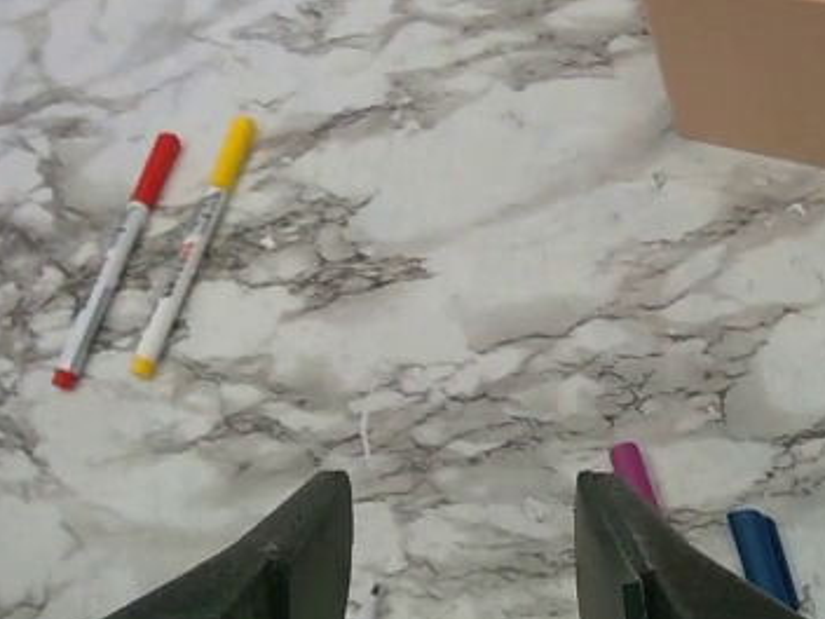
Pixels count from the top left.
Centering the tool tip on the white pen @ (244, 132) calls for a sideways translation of 119 mm to the left.
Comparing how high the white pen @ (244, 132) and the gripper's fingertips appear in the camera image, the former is higher.
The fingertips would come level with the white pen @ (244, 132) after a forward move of 308 mm.
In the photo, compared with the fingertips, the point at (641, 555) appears lower.
